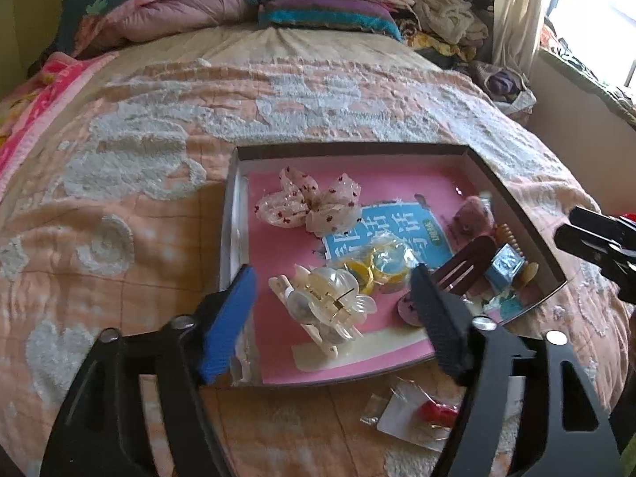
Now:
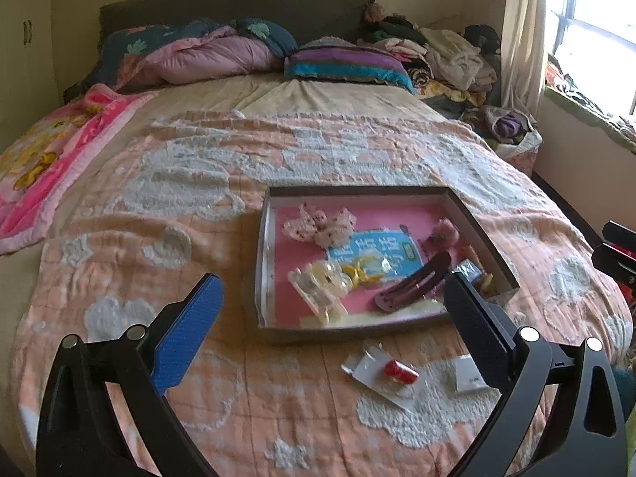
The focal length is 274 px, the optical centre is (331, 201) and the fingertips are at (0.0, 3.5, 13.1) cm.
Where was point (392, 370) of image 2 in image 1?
[430, 415]
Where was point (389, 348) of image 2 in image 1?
[423, 380]
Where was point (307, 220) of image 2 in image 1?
[292, 193]
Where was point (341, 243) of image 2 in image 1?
[344, 229]
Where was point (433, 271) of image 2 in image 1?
[471, 265]
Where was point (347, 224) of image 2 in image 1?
[349, 196]
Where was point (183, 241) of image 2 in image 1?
[123, 235]
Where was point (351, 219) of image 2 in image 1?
[354, 189]
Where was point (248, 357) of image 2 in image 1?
[226, 413]
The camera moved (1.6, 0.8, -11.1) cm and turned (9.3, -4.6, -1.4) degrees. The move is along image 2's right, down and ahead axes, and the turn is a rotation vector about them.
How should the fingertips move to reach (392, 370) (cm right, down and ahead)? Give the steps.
Match in image 1: (430, 415)
Lens distortion: too large to triangulate
Depth by eye ≈ 21.2 cm
Right of the camera ≈ 5.6 cm
Down from the camera ≈ 15.5 cm
From the fingertips = (right, down, depth) − fingertips = (5.6, 15.5, 21.2) − (0.0, 3.5, 13.1) = (5.6, 12.0, 8.1) cm
If I closed now, would that point be between the fingertips? no
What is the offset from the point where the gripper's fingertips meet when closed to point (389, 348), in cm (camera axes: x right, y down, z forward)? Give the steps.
Match in image 1: (423, 380)
Lens distortion: too large to triangulate
Depth by eye ≈ 24.6 cm
Right of the camera ≈ 5.9 cm
Down from the camera ≈ 15.0 cm
From the fingertips = (right, down, depth) − fingertips = (5.9, 15.0, 24.6) − (0.0, 3.5, 13.1) = (5.9, 11.5, 11.5) cm
If I closed now, would that point be between the fingertips? no
